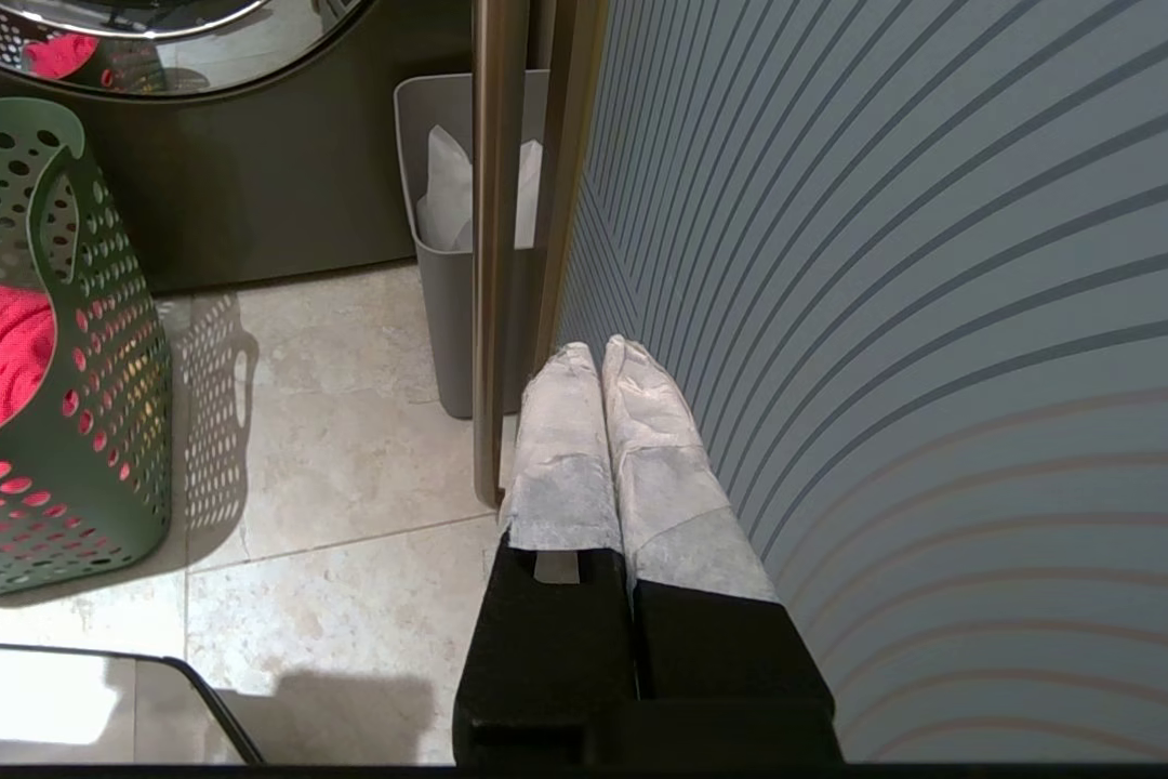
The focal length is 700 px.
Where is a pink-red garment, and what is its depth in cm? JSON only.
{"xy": [60, 55], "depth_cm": 63.4}
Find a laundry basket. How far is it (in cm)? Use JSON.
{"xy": [31, 510], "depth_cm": 54.8}
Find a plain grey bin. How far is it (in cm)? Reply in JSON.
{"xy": [430, 98], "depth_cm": 72.8}
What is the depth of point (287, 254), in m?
0.89
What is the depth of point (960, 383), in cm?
18.4
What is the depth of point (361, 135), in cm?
77.7
